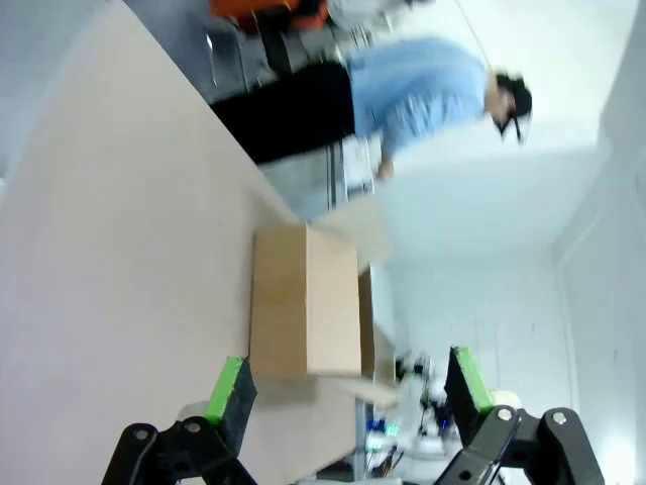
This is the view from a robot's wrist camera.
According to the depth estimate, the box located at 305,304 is 0.59 m from the camera.
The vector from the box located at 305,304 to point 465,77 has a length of 1.12 m.
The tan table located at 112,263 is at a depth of 0.33 m.
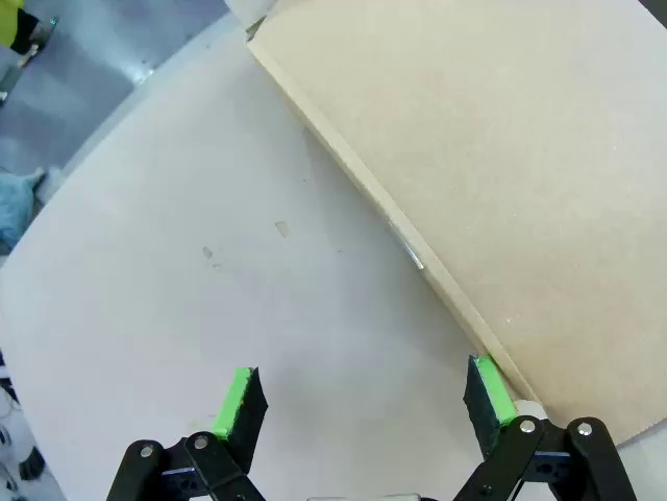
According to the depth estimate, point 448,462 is 0.22 m from the camera.
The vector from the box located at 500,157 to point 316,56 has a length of 0.09 m.
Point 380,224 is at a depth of 0.25 m.
